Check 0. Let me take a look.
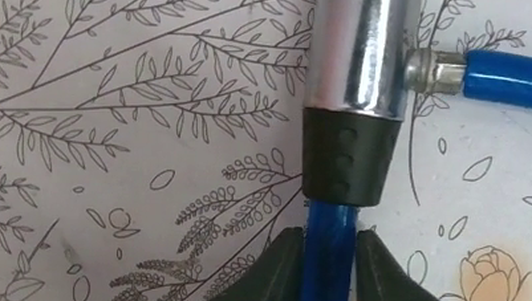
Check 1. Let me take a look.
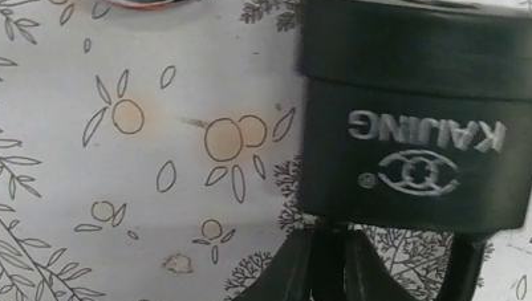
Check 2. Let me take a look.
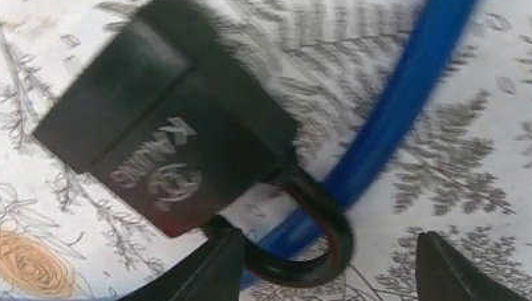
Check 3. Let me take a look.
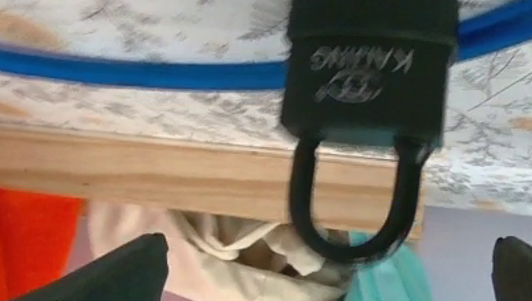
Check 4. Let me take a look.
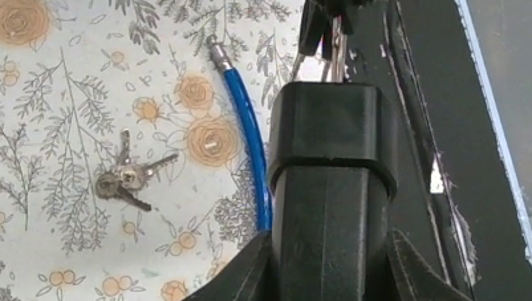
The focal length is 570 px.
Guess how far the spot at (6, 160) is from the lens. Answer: Roughly 0.430 m from the viewpoint.
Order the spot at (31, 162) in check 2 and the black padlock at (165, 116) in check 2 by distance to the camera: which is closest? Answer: It looks like the black padlock at (165, 116) in check 2 is nearer.
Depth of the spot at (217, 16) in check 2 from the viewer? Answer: 0.148 m, roughly.
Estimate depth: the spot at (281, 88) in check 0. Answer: Somewhere near 0.153 m.
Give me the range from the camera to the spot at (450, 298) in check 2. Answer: Its depth is about 0.104 m.
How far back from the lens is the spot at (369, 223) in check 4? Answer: Roughly 0.106 m.
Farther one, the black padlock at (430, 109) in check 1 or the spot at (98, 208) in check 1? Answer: My answer is the spot at (98, 208) in check 1.
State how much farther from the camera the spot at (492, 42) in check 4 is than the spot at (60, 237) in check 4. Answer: 0.075 m more distance.
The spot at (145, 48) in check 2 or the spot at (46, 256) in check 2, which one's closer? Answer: The spot at (145, 48) in check 2, by the look of it.
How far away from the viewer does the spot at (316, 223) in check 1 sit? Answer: Roughly 0.141 m from the viewpoint.
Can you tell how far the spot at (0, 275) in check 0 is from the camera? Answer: Close to 0.170 m.
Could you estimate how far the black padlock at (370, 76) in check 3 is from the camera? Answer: It's about 0.173 m away.
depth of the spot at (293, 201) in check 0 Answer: I'd say 0.153 m.
